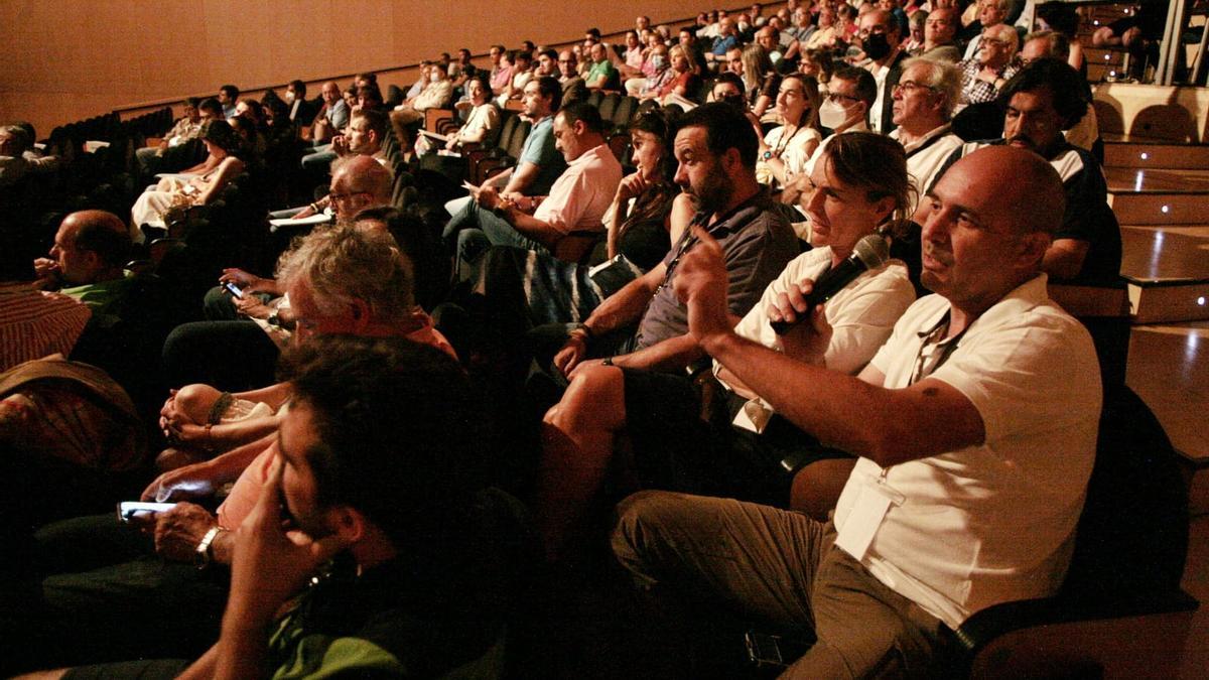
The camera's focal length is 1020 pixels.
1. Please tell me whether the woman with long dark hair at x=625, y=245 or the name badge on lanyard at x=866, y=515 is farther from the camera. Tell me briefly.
That's the woman with long dark hair.
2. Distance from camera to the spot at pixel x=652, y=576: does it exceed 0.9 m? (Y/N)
Y
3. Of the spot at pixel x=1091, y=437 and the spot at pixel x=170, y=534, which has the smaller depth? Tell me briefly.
The spot at pixel x=1091, y=437 is nearer.
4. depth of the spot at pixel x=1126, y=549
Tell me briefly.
1.25 m from the camera.
